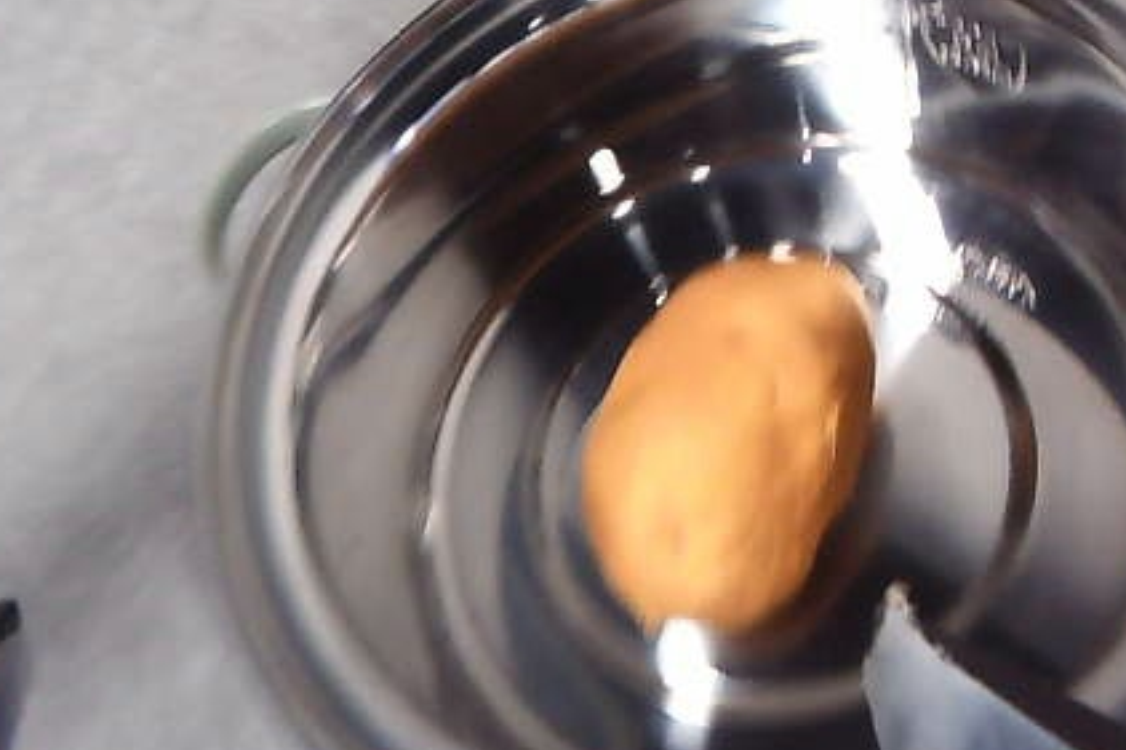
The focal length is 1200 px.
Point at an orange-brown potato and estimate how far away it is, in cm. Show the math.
Pixel: (732, 425)
Opposite edges: (709, 625), (743, 256)
Apparent span = √((743 − 709)² + (625 − 256)²) = 371 px
True span ≈ 8.9 cm
Distance = focal length × true span / apparent span = 1200 × 8.9 / 371 = 28.8 cm
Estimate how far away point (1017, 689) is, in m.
0.110
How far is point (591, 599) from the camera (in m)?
0.338
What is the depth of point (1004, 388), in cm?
31.1
